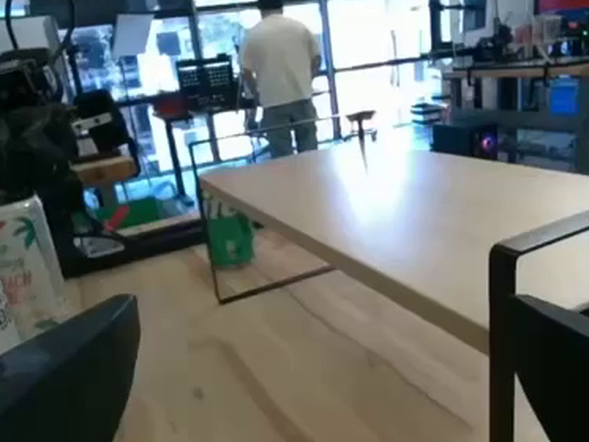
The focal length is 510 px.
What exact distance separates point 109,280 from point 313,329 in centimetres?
28.8

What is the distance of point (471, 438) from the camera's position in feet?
1.060

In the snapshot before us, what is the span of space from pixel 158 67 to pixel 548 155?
286.7cm

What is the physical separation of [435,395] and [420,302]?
182mm

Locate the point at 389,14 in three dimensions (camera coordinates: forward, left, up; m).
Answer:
(4.439, -0.807, 1.757)

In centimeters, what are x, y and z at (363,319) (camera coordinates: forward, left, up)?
(47.2, -6.4, -9.1)

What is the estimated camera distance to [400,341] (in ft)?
1.421

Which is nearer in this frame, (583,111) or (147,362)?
(147,362)

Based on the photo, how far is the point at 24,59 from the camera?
53.1 centimetres

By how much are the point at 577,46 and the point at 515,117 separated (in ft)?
2.169

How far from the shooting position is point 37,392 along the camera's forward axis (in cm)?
6.8

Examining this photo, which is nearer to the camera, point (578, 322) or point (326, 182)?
point (578, 322)

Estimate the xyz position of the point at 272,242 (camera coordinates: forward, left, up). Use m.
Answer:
(0.690, 0.030, -0.029)

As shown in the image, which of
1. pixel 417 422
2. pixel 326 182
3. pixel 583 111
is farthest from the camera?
pixel 583 111

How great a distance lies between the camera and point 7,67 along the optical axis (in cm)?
51.5

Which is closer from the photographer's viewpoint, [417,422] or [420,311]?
[420,311]

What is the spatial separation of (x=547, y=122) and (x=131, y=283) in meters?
3.374

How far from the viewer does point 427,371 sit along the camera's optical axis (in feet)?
1.280

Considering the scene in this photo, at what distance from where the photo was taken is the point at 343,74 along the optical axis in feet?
14.714

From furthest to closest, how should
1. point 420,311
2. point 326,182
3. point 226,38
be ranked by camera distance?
point 226,38
point 326,182
point 420,311

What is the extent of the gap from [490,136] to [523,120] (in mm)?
260

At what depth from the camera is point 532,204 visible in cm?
30.2

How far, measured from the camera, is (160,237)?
71.5 centimetres
